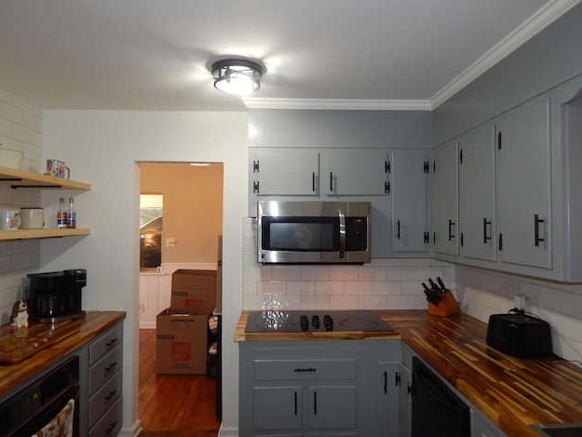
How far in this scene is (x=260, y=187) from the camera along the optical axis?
8.12 feet

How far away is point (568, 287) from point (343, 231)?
122 centimetres

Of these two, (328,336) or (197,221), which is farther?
(197,221)

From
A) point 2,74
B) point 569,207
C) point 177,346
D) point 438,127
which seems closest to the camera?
point 569,207

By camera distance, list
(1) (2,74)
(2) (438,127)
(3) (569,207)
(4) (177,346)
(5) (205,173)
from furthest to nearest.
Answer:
(5) (205,173) → (4) (177,346) → (2) (438,127) → (1) (2,74) → (3) (569,207)

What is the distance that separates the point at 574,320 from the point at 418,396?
85 centimetres

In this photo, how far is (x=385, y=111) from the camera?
255 cm

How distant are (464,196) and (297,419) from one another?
5.60ft

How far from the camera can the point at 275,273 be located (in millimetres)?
2751

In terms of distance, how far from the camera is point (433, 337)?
6.88ft

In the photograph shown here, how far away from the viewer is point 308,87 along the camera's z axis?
2.22 m

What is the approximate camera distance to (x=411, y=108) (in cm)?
255

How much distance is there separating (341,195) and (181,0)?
1.55 metres

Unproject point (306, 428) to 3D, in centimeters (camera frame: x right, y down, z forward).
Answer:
(10, 129, 218)

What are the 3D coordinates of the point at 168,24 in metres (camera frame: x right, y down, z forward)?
(-0.53, -0.83, 1.51)

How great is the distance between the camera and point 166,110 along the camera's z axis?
8.77ft

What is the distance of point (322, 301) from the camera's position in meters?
2.76

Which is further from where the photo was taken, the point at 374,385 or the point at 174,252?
the point at 174,252

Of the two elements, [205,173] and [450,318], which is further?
[205,173]

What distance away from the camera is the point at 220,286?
114 inches

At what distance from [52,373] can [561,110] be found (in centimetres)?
264

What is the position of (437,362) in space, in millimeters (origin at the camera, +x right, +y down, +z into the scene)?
(717, 708, 1740)

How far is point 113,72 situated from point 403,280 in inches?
96.4
